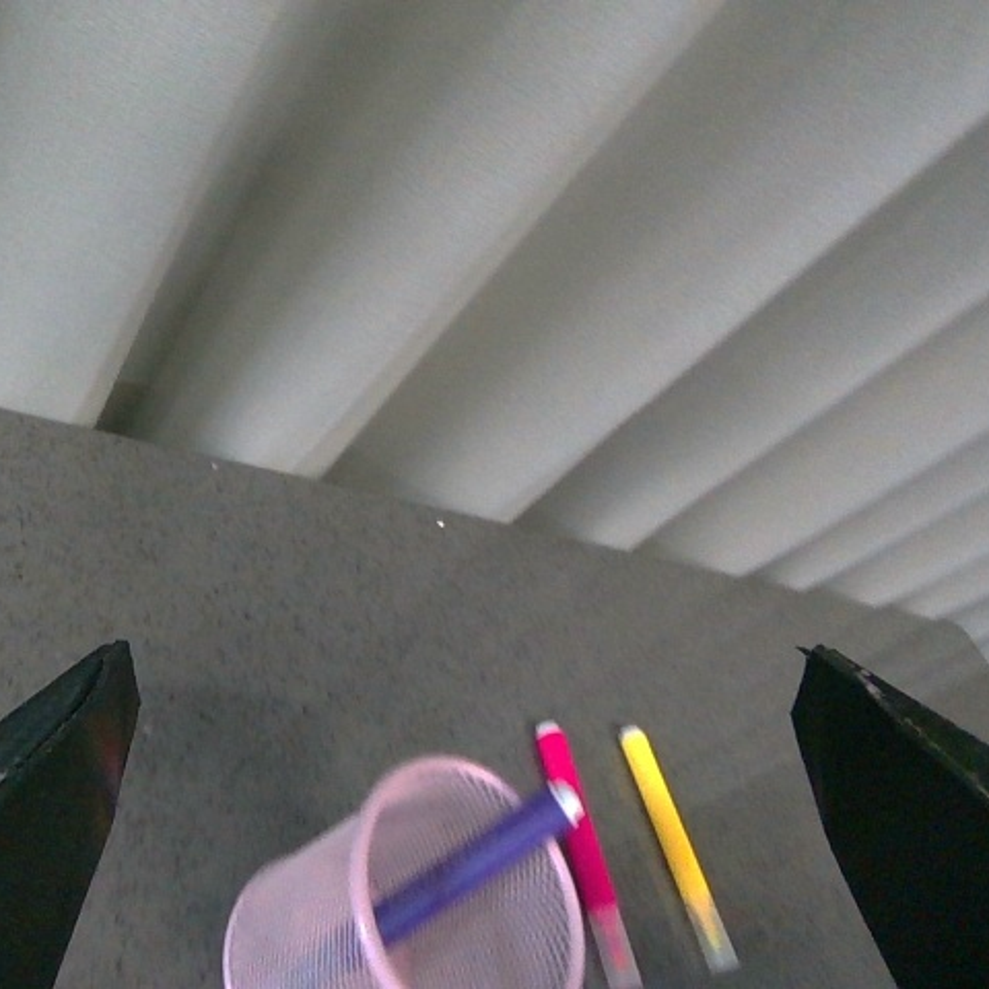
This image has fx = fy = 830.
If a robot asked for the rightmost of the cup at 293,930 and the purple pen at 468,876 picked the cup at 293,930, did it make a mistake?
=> yes
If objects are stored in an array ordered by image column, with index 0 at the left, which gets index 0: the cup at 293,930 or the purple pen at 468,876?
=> the cup
